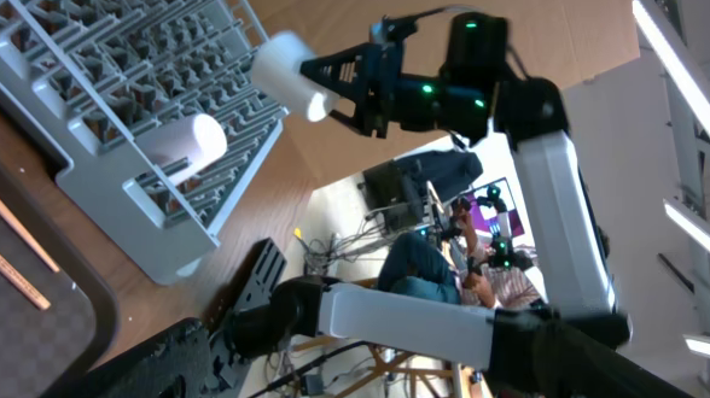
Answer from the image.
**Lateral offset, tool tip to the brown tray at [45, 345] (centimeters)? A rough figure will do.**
28 cm to the left

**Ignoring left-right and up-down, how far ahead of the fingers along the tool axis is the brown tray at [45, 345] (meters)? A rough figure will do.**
0.17 m

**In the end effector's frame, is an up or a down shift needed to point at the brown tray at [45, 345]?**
down

